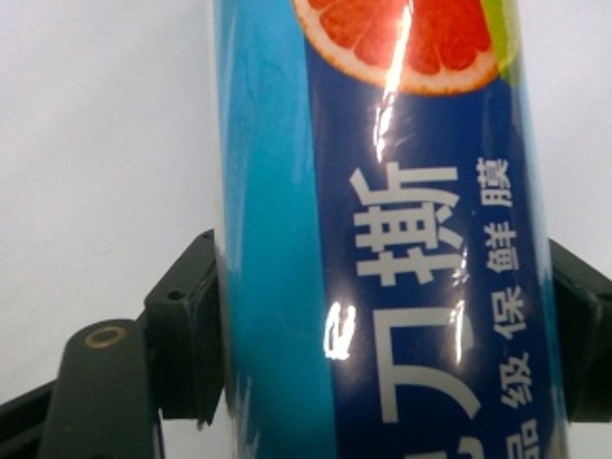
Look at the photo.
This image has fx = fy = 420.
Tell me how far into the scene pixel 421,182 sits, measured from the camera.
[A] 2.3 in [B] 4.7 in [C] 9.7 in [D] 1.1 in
A
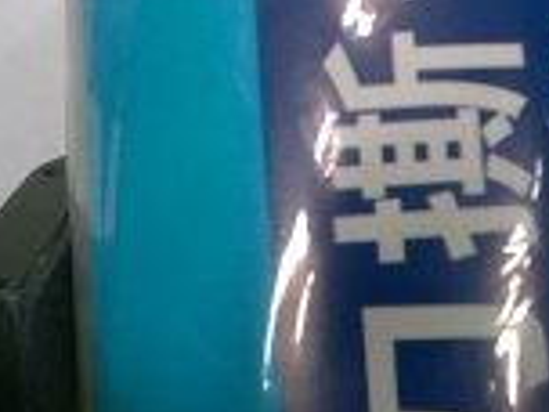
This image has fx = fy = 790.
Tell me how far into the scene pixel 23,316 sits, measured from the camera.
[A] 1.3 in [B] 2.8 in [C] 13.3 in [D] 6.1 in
B
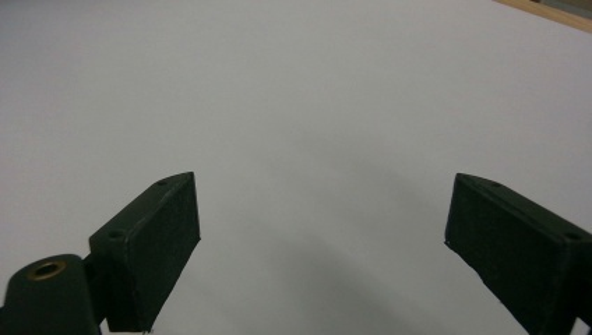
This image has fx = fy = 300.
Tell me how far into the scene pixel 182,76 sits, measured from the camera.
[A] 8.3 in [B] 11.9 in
A
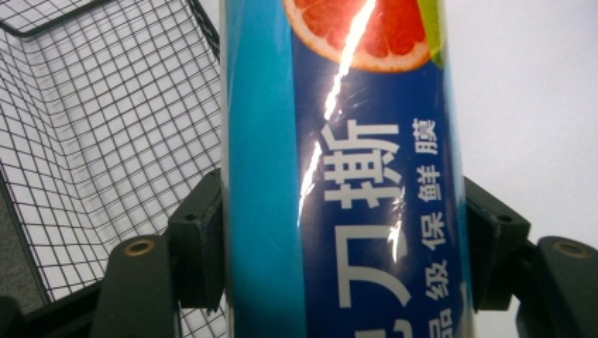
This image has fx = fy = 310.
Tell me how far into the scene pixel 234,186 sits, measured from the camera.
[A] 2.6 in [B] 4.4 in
A
